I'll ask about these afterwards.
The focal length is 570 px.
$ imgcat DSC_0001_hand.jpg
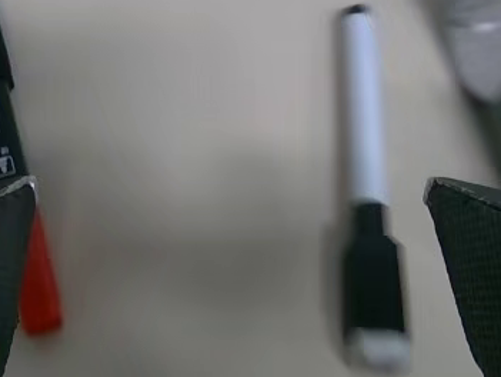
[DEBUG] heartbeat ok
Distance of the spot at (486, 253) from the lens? Roughly 0.088 m from the viewpoint.
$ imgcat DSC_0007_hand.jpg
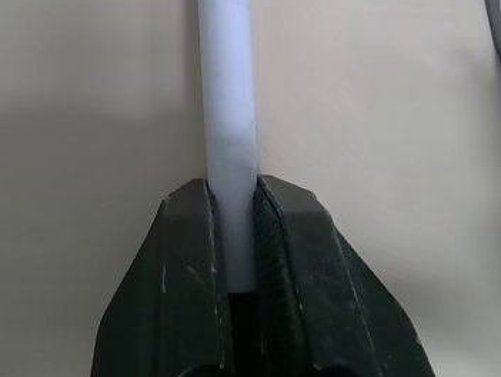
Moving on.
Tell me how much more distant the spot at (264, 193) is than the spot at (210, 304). Around 0.025 m deeper.
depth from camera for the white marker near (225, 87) The camera is 0.096 m from the white marker near (225, 87).
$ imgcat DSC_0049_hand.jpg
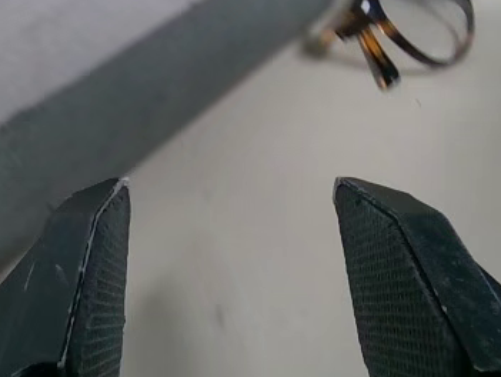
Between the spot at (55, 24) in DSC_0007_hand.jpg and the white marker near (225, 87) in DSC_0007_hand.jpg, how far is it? Somewhere around 0.036 m.
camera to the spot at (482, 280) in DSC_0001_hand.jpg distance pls Somewhere near 0.090 m.
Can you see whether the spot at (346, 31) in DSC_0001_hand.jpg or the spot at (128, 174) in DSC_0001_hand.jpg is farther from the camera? I'd go with the spot at (346, 31) in DSC_0001_hand.jpg.
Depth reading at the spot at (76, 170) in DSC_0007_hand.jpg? Looks like 0.100 m.
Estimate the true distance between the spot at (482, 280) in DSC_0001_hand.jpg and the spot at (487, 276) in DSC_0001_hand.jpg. I get 0.002 m.
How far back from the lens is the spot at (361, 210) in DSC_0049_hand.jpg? 0.094 m or so.
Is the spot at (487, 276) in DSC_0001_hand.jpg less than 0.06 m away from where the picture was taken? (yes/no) no
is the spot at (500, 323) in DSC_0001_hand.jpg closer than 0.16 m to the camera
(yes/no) yes
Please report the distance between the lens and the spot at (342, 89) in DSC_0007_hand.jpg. 0.110 m.
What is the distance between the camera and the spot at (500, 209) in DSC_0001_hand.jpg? I'd estimate 0.084 m.
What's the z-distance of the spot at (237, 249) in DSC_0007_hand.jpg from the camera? 0.093 m from the camera.
